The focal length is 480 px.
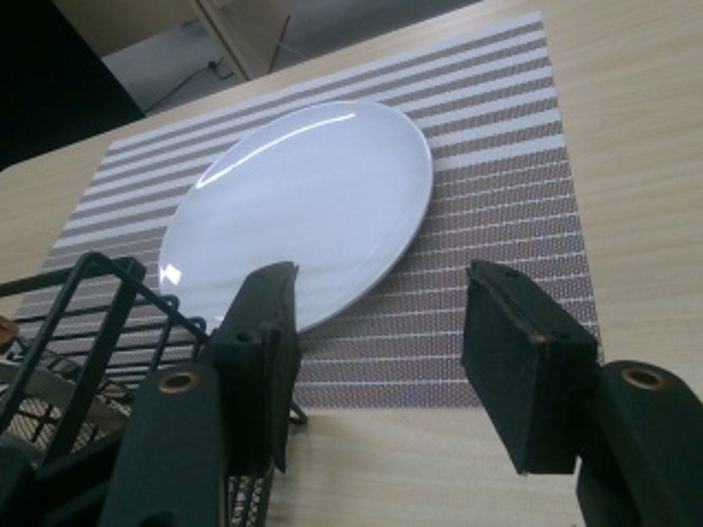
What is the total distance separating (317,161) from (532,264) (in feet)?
0.573

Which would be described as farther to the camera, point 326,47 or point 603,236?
point 326,47

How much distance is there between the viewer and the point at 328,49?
1830mm

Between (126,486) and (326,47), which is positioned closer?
(126,486)

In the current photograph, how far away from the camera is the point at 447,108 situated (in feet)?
1.108

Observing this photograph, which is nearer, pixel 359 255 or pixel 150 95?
pixel 359 255

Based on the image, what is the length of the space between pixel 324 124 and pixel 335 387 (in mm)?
206

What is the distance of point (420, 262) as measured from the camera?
0.889 ft

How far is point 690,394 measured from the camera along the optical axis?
2.55 inches

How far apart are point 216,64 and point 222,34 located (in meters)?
0.506

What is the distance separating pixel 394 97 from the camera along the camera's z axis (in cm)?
36.9

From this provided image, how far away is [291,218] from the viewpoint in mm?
328

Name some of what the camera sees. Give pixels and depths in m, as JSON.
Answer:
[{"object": "placemat", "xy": [519, 178], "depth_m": 0.278}, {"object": "white plate", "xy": [306, 203], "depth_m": 0.330}]

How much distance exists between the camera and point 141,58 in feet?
8.299

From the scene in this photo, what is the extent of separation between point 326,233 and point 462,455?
0.157 meters

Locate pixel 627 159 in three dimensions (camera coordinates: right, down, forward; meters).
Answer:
(0.147, -0.056, 0.257)

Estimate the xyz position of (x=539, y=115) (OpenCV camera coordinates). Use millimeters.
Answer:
(117, -93, 300)

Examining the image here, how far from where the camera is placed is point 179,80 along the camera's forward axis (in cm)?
218.1
